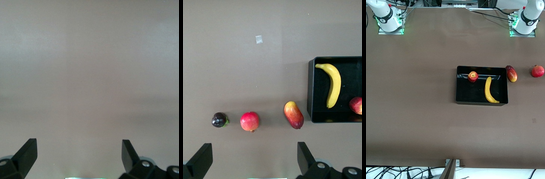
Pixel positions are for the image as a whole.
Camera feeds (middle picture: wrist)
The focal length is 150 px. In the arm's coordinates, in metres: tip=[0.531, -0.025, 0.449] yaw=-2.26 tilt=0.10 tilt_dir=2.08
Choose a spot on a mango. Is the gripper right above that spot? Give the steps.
Mango: pixel (293, 115)
Spot straight below the gripper: (266, 85)
Gap right in the picture ≈ 0.108 m
Gap up in the picture ≈ -0.114 m
Picture right, in the arm's axes = (cos(yaw), sin(yaw)) = (cos(-2.26), sin(-2.26)) = (-0.636, -0.772)
Picture up, in the arm's axes = (-sin(yaw), cos(yaw)) = (0.772, -0.636)
Move = gap right × picture right + gap up × picture up = 0.108 × (-0.636, -0.772) + (-0.114) × (0.772, -0.636) = (-0.157, -0.011) m
Goal = tip + move = (0.531, -0.025) + (-0.157, -0.011) = (0.374, -0.036) m
Length of the move = √((-0.157)² + (-0.011)²) = 0.157 m
Lined up (within 0.02 m)? 0.157 ≥ 0.02, so no
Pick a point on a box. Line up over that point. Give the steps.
Box: pixel (310, 89)
Spot straight below the gripper: (266, 85)
Gap right in the picture ≈ 0.171 m
Gap up in the picture ≈ -0.008 m
Picture right, in the arm's axes = (cos(yaw), sin(yaw)) = (cos(-2.26), sin(-2.26)) = (-0.636, -0.772)
Picture up, in the arm's axes = (-sin(yaw), cos(yaw)) = (0.772, -0.636)
Move = gap right × picture right + gap up × picture up = 0.171 × (-0.636, -0.772) + (-0.008) × (0.772, -0.636) = (-0.115, -0.127) m
Goal = tip + move = (0.531, -0.025) + (-0.115, -0.127) = (0.416, -0.152) m
Length of the move = √((-0.115)² + (-0.127)²) = 0.171 m
Lined up before the move (within 0.02 m)? 0.171 ≥ 0.02, so no
